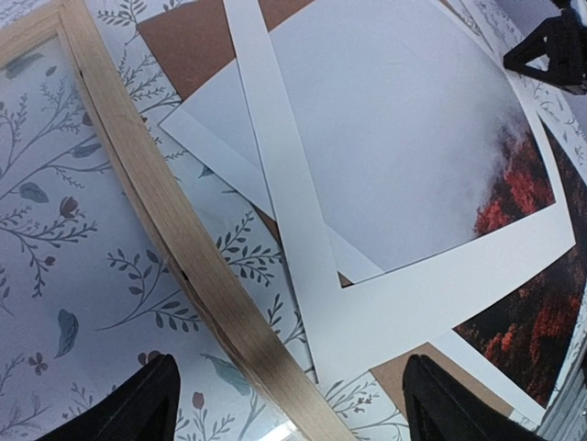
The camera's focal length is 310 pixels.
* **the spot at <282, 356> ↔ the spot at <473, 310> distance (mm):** 142
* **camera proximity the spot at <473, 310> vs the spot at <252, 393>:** spot at <252, 393>
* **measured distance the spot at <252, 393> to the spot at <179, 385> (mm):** 61
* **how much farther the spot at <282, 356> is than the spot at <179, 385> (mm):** 32
